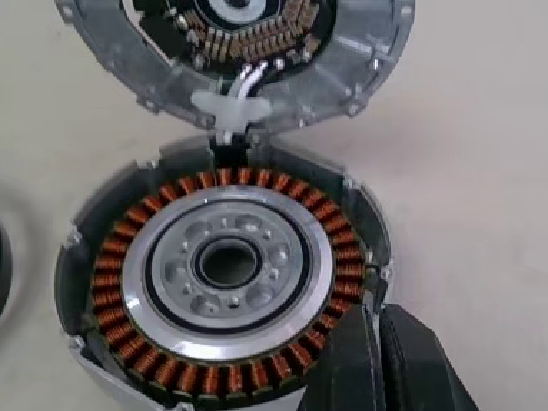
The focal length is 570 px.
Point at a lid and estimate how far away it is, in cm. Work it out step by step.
Position in the image: (259, 12)
Opposite edges: (63, 17), (412, 17)
Size in pixels = 412 − 63 = 349 px
True size ≈ 9.0 cm
Distance = focal length × true size / size in pixels = 570 × 9.0 / 349 = 14.7 cm
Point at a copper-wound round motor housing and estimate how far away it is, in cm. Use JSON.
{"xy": [209, 354], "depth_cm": 13.9}
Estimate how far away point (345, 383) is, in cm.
7.3
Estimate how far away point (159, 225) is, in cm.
16.2
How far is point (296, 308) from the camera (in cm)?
14.7
